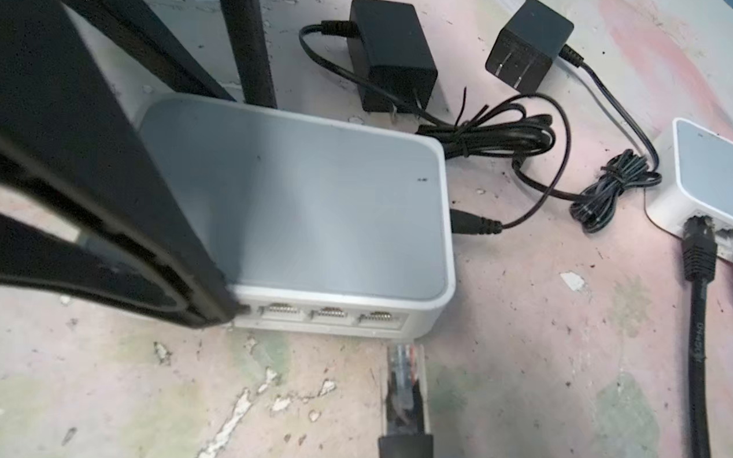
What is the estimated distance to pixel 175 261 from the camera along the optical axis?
81mm

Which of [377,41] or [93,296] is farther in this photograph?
[377,41]

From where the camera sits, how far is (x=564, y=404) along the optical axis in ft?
0.474

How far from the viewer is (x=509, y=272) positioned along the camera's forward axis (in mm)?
173

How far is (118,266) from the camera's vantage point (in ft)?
0.318

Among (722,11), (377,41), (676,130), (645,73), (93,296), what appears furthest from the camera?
(722,11)

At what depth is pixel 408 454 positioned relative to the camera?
0.085m

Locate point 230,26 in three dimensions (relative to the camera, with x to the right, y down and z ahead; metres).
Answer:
(-0.042, -0.058, 0.134)

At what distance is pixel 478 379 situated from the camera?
0.144 meters

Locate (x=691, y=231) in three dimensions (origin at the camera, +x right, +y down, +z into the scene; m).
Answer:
(0.169, 0.001, 0.189)

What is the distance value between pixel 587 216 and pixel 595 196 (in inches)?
0.40

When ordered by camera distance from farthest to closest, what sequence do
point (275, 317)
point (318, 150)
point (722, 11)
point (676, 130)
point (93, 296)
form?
point (722, 11) → point (676, 130) → point (318, 150) → point (275, 317) → point (93, 296)

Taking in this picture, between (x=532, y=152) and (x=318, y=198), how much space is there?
11.7 centimetres

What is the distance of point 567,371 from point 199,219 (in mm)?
148

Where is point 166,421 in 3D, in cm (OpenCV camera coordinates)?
(-6.1, 5.6, 12.1)

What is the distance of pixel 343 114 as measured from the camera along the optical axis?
0.675ft

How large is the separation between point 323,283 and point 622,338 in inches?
5.67

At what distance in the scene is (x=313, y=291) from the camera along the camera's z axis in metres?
0.109

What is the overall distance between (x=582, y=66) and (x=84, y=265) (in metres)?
0.281

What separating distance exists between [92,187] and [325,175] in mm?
79

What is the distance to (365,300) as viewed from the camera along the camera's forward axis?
0.110 metres

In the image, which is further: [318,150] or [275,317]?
[318,150]
